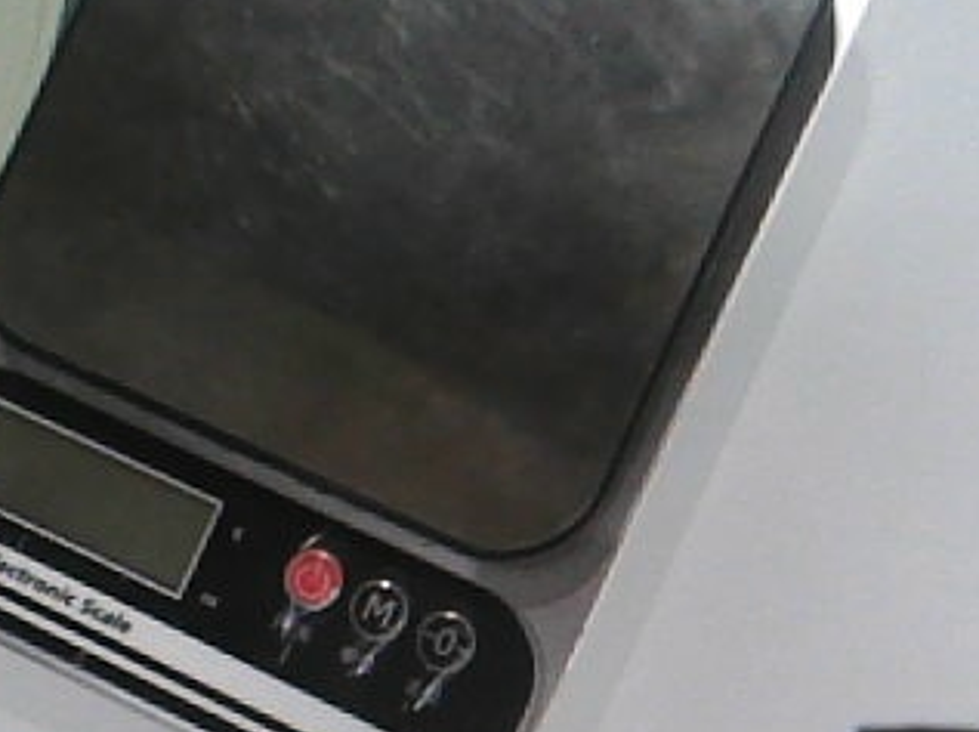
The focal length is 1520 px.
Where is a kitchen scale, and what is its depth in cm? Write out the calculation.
Location: (372, 220)
Opposite edges: (39, 96), (684, 386)
Apparent size = √((684 − 39)² + (386 − 96)²) = 707 px
True size ≈ 13.9 cm
Depth = focal length × true size / apparent size = 1520 × 13.9 / 707 = 29.9 cm
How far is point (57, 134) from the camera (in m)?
0.301
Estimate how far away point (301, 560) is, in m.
0.298
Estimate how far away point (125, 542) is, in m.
0.304
